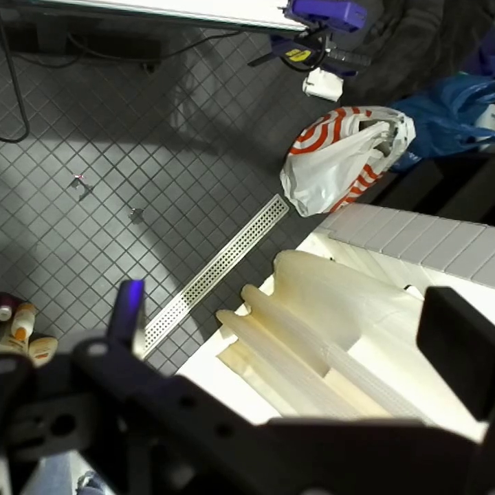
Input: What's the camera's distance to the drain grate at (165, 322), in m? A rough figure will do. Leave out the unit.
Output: 1.57
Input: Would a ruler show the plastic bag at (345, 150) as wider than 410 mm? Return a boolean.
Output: false
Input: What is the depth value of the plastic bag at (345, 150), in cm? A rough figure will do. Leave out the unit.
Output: 139
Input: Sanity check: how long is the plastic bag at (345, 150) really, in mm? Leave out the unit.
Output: 375
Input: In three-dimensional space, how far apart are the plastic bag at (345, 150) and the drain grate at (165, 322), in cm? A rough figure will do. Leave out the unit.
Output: 73
